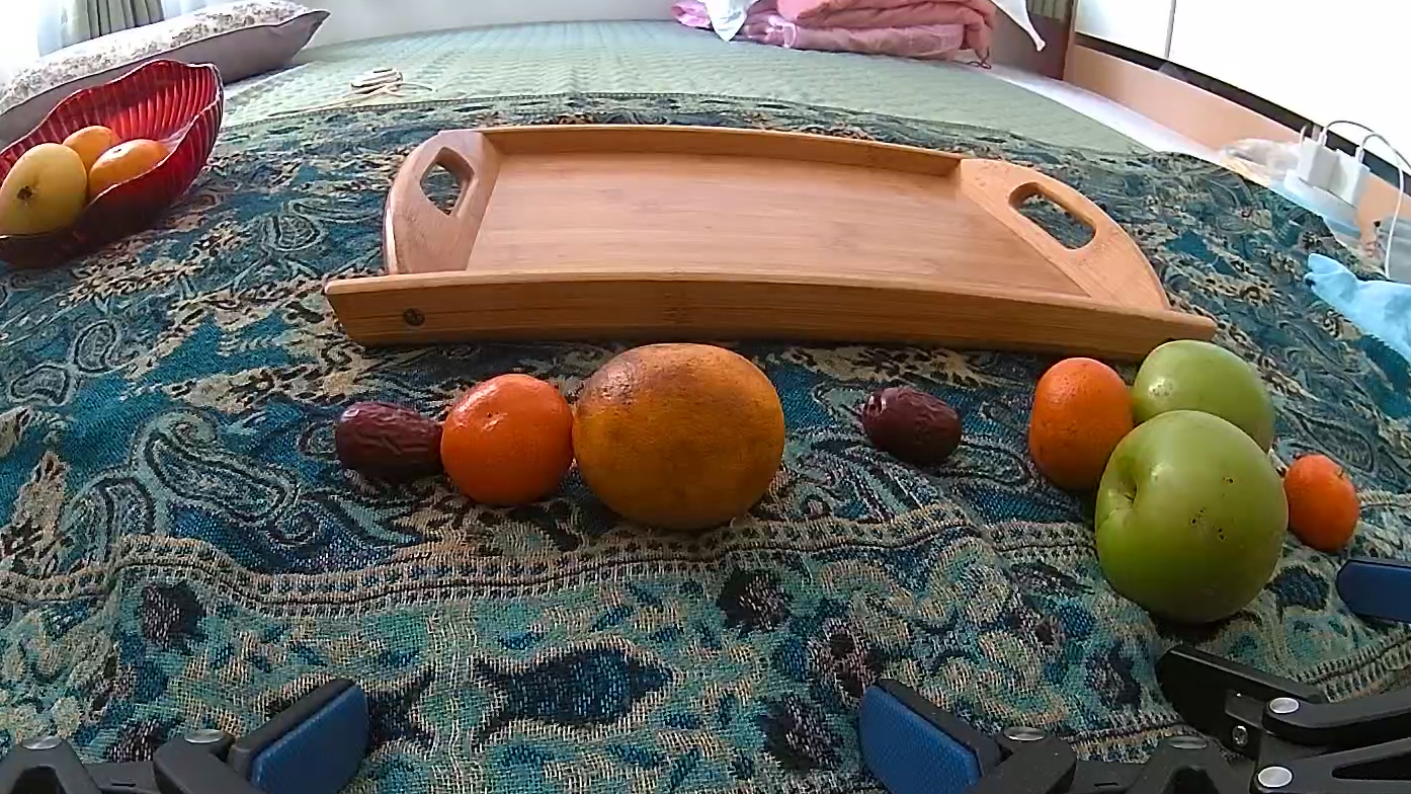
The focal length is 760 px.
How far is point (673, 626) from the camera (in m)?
0.16
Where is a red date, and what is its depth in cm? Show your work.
Position in the image: (387, 439)
Edge pixels: (384, 479), (394, 405)
Apparent size = √((394 - 384)² + (479 - 405)²) = 75 px
Actual size ≈ 2.0 cm
Distance from the camera = focal length × actual size / apparent size = 760 × 2.0 / 75 = 20.3 cm
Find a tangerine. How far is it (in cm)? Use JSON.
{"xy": [507, 439], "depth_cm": 18.5}
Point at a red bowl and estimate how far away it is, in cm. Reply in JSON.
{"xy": [148, 112], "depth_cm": 47.0}
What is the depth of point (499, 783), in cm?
13.4
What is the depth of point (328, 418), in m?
0.22
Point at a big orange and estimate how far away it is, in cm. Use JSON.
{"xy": [679, 437], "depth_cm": 16.7}
